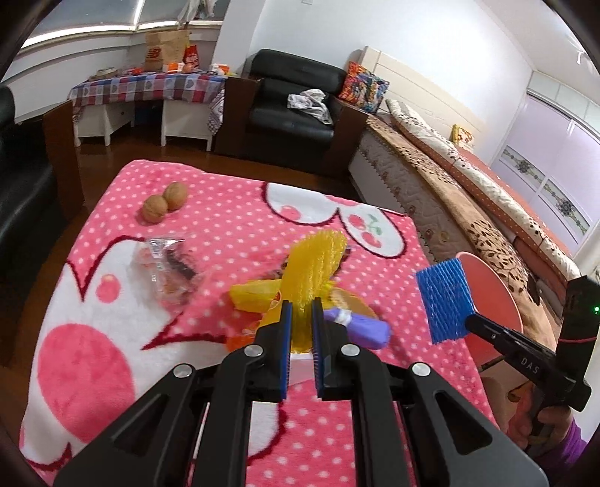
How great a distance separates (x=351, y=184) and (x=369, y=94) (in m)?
0.812

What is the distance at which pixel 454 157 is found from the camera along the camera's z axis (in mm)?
933

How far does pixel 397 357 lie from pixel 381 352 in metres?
0.022

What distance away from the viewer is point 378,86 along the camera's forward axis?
148.6 cm

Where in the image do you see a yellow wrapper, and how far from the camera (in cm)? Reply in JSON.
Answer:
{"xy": [255, 296], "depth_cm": 19.4}

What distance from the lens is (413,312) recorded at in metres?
0.273

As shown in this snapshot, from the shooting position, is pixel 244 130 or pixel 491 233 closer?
pixel 491 233

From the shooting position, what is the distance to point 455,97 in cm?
161.8

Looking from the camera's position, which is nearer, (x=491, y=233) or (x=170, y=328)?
(x=170, y=328)

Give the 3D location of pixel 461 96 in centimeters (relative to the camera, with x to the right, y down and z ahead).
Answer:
(170.5, -159.5, 161.1)

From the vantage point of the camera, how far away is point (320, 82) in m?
1.466

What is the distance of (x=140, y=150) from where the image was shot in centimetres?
121.2

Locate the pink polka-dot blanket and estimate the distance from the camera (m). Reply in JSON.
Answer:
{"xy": [225, 195], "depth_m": 0.313}

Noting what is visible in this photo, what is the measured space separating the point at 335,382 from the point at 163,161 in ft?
5.050

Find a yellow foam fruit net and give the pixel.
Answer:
(313,262)

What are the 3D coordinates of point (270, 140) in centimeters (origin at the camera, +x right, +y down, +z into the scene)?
(-18.5, -66.1, 132.6)

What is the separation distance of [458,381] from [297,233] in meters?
0.297

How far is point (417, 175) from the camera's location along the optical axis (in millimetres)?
882

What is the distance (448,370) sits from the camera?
0.215 meters

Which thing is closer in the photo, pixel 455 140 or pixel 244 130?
pixel 244 130
